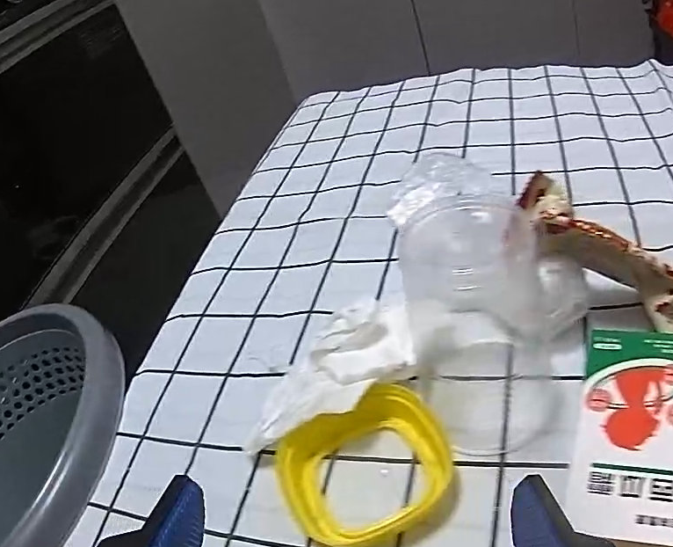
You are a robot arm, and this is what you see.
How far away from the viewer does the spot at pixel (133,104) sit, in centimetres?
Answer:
Depth: 78.4 centimetres.
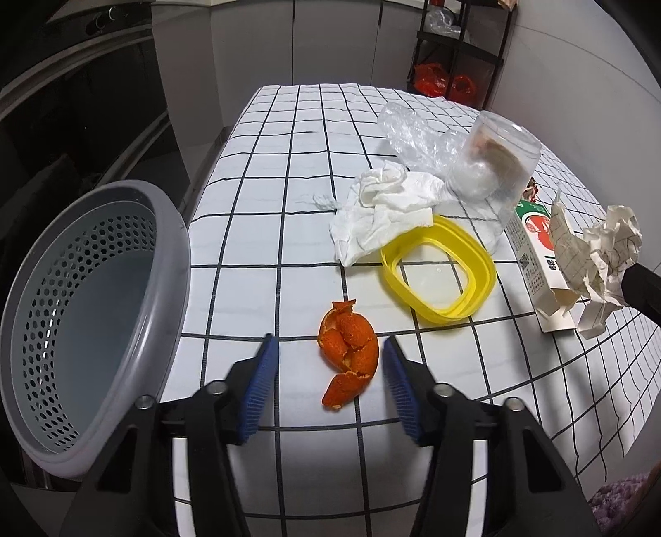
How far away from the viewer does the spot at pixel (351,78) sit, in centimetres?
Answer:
Depth: 88.2 centimetres.
